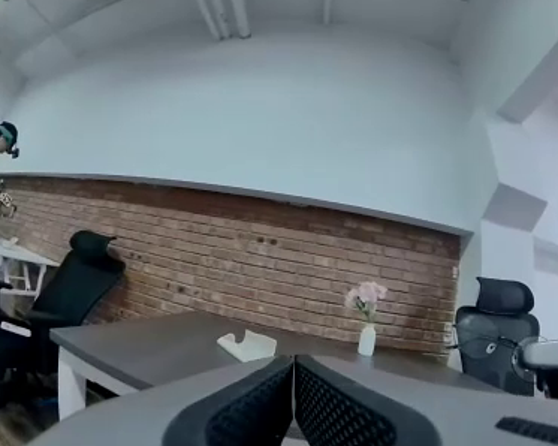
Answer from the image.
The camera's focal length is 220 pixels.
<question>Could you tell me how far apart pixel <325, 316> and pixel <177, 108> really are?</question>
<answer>1.630 meters.</answer>
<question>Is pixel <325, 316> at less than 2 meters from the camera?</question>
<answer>Yes.</answer>
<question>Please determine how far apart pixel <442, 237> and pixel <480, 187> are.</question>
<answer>0.361 meters.</answer>
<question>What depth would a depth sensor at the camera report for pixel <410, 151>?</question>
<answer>1.159 meters.</answer>
